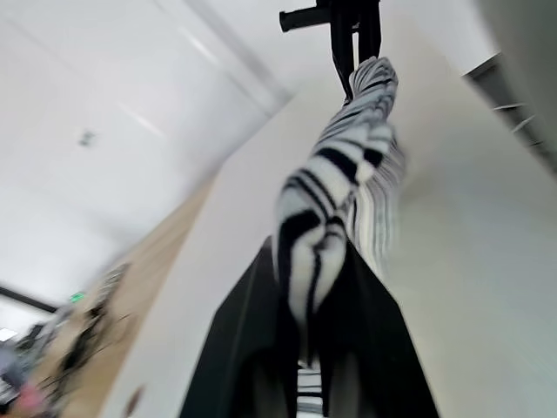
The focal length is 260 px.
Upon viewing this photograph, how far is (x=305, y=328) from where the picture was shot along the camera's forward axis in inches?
2.52

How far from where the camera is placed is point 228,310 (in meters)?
0.062

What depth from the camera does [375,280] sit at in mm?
65

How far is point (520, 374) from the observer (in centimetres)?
15.1

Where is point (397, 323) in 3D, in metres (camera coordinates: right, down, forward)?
(0.024, 0.022, 0.059)

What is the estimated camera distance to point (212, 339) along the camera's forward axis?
0.059 m

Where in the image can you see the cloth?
[322,235]

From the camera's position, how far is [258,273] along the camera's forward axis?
6.7 cm

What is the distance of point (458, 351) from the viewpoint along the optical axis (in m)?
0.179

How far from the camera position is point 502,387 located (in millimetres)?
153
